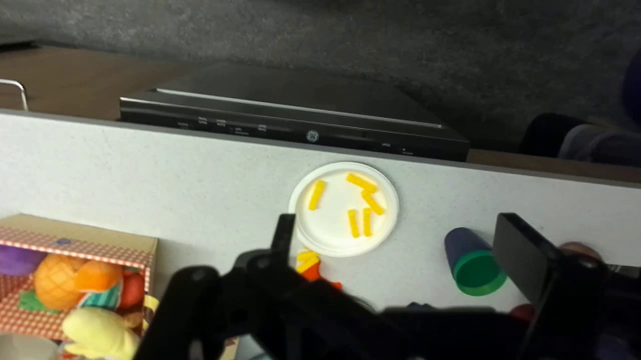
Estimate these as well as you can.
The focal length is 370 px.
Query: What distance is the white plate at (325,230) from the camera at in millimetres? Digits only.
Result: 632
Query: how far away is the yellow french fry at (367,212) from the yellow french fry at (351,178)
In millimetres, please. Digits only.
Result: 70
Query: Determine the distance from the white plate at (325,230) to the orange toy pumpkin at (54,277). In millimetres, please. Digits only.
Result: 418
